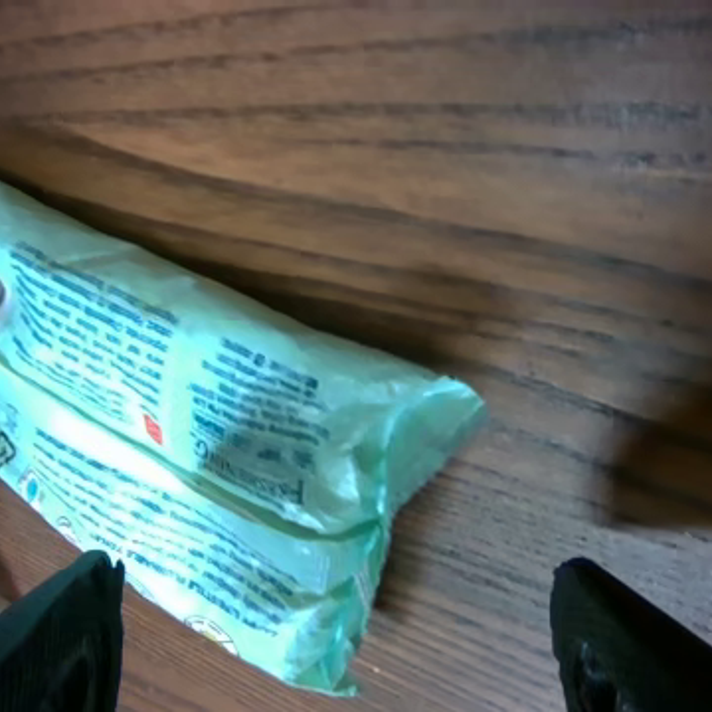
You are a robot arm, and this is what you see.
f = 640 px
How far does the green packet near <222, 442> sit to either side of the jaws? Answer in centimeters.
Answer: left: 2.2
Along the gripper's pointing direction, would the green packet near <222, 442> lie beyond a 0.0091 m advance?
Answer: Yes.
